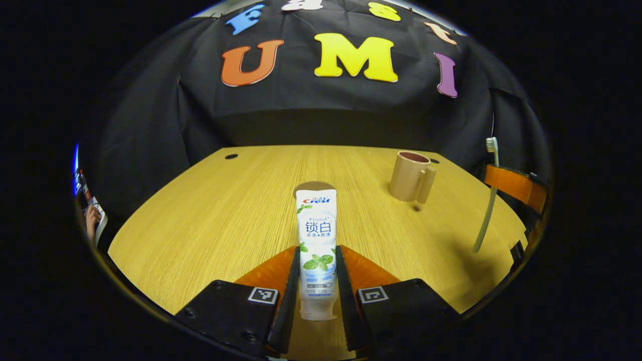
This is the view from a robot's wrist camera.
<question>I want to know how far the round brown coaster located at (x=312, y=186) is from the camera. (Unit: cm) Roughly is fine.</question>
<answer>37 cm from the camera.</answer>
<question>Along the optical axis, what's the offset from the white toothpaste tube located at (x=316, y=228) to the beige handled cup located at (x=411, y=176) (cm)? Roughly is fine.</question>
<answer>Looks like 16 cm.</answer>
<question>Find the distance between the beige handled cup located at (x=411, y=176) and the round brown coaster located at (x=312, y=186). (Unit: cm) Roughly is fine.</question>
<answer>About 22 cm apart.</answer>
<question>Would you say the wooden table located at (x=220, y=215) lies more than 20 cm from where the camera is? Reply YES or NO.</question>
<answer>YES</answer>
